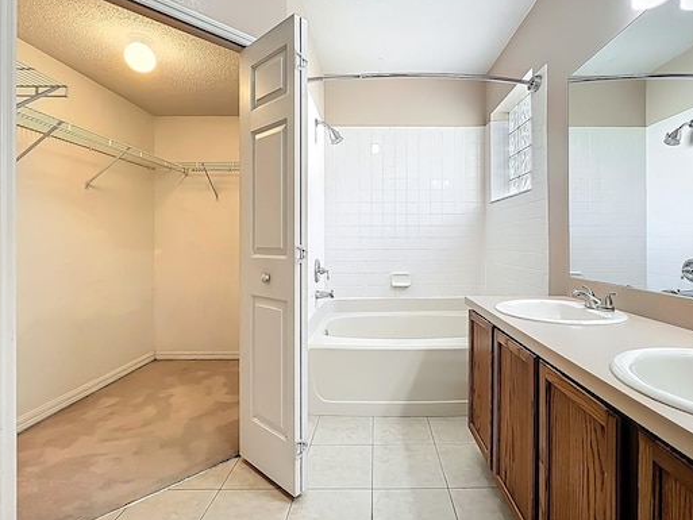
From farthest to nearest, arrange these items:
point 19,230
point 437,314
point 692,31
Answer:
point 437,314 → point 19,230 → point 692,31

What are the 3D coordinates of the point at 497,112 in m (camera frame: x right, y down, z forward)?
(1.31, -1.27, 3.21)

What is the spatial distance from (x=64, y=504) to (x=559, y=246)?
2654mm

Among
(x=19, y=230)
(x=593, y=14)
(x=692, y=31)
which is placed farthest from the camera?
(x=19, y=230)

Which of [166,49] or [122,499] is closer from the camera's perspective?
[122,499]

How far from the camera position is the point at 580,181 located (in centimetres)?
185

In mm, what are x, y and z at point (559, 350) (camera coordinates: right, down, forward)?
(588, 247, 1035)

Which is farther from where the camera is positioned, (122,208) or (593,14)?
(122,208)

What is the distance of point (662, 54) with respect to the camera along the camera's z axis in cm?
132

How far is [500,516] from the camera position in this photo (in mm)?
1584

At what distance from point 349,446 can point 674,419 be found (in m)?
1.83

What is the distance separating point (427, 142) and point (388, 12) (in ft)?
4.10

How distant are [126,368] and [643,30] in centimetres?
415

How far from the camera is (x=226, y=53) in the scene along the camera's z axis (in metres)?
2.61

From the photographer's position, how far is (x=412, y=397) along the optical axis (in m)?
2.52

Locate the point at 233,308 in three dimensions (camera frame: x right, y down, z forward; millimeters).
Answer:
(-1091, 466, 3953)

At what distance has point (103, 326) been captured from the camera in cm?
330

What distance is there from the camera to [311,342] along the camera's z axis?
260 centimetres

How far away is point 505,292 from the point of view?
3.01m

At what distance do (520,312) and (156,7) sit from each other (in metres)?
2.05

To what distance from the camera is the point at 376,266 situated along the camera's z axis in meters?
3.56

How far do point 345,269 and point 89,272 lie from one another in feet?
6.49

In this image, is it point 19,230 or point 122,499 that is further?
point 19,230
